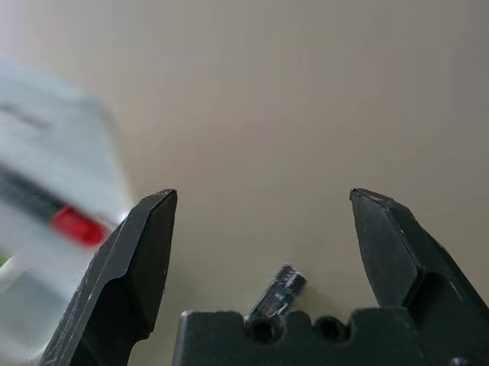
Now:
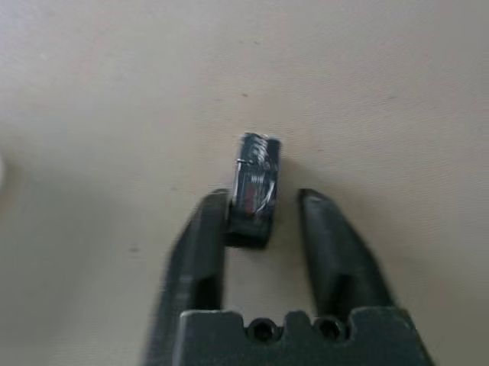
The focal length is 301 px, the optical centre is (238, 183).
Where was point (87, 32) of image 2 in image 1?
[193, 162]
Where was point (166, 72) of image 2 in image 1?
[239, 199]
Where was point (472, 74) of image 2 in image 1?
[455, 236]
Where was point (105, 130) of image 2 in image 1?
[193, 232]
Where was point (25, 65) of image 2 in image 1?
[152, 178]
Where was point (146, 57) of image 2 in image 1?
[227, 186]
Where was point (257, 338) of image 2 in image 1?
on the gripper
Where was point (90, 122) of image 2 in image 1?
[185, 224]
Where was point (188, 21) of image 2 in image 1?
[258, 166]
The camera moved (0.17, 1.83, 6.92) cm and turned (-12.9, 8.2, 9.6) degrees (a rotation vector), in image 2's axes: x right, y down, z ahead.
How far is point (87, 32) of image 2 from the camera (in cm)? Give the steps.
In image 1: (193, 162)
Lens distortion: small
Corrected for the turn = (193, 162) rotated by (12.9, -8.2, -9.6) degrees = (136, 102)
Disparity in y = 102 − 32 = 70 px
Pixels from centre = 102 − 183 = -81 px
Depth = (focal length × move down − pixels from centre × move ahead) / disparity = (301 × 1.83 − (-81) × 6.92) / 70 = (550.83 − (-560.52)) / 70 = 1111.35 / 70 = 15.9 cm
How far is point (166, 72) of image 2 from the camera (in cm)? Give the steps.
In image 1: (239, 199)
Lens distortion: small
Corrected for the turn = (239, 199) rotated by (12.9, -8.2, -9.6) degrees = (192, 134)
Disparity in y = 134 − 72 = 62 px
Pixels from centre = 134 − 183 = -49 px
Depth = (focal length × move down − pixels from centre × move ahead) / disparity = (301 × 1.83 − (-49) × 6.92) / 62 = (550.83 − (-339.08)) / 62 = 889.91 / 62 = 14.4 cm
